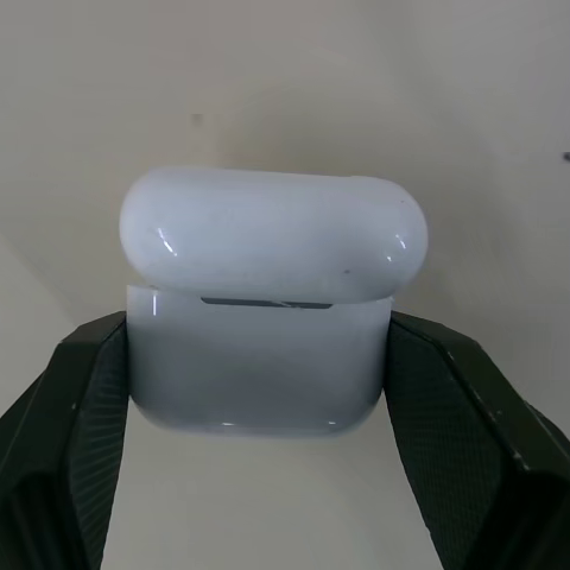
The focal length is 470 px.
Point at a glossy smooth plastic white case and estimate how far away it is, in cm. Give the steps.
Position in the image: (272, 314)
Edge pixels: (125, 296), (391, 311)
Span in the image = √((391 - 125)² + (311 - 296)²) = 266 px
Physical span ≈ 4.9 cm
Depth = focal length · physical span / span in the image = 470 · 4.9 / 266 = 8.7 cm
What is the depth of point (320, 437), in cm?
8.9
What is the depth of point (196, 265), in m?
0.08
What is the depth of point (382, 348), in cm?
8.8
